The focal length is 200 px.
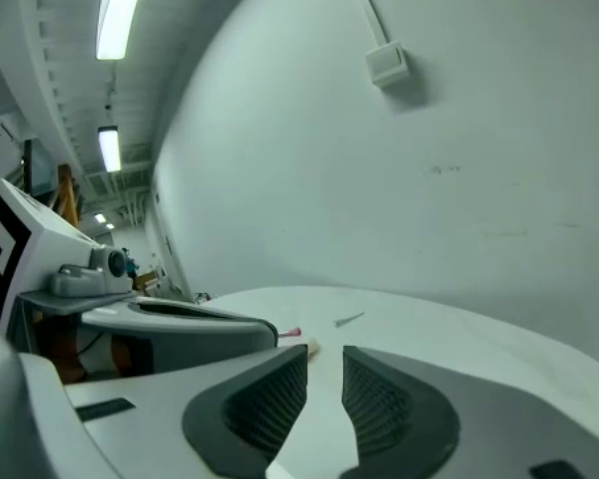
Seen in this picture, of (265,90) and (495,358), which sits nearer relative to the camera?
(495,358)

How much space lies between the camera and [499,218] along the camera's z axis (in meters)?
0.289

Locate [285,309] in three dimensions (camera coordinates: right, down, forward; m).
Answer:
(-0.047, 0.219, 0.610)

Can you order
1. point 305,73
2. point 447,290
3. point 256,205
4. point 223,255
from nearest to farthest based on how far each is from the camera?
1. point 447,290
2. point 305,73
3. point 256,205
4. point 223,255

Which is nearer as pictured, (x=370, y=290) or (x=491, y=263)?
(x=491, y=263)

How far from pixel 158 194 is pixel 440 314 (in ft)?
11.749

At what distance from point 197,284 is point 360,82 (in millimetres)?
2524

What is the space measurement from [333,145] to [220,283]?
1429 mm

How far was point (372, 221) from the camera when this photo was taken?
0.517 metres

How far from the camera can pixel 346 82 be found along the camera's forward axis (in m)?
0.455

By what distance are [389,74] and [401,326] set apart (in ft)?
1.835

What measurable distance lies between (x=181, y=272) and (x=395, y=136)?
3.377 metres

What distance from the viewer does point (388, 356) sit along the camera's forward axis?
0.284ft

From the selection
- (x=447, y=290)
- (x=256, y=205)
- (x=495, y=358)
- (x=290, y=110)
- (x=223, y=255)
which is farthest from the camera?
(x=223, y=255)

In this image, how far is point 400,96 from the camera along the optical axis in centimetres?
37.3

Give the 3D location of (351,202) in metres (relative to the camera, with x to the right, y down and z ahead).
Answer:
(0.146, -0.107, 0.550)

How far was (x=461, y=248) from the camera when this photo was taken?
36.3 centimetres

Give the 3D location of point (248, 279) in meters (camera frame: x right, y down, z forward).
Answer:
(-0.306, 0.233, 1.177)

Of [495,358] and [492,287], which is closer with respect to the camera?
[495,358]

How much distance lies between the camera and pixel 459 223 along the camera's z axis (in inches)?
13.98

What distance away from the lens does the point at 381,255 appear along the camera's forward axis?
52.2 centimetres

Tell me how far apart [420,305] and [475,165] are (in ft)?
1.156

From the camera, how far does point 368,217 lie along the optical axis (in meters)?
0.521
